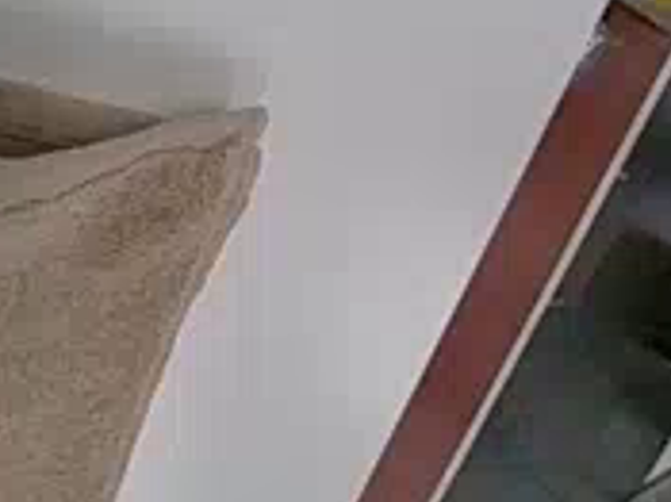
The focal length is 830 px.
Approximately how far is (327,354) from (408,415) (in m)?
2.391

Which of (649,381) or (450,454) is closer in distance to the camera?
(450,454)

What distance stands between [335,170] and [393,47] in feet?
0.181

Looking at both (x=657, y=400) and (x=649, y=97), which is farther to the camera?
(x=657, y=400)

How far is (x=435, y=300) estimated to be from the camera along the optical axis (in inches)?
18.59

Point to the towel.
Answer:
(1,369)

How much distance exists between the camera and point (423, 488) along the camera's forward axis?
323.6 centimetres

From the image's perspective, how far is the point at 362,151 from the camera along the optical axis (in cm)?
35.5

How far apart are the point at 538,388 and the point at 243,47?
11.511 ft

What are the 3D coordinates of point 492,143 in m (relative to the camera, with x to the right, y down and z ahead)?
(0.078, -0.055, 0.426)

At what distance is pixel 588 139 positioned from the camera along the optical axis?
2689 mm

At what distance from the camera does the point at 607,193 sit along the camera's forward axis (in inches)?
120.48

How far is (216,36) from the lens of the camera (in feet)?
0.877

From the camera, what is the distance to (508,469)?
12.827 ft

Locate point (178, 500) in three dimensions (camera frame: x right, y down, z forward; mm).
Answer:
(-75, 116, 394)

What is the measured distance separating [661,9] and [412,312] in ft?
6.648

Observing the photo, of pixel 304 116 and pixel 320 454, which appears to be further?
pixel 320 454

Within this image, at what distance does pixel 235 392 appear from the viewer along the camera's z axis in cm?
38.1
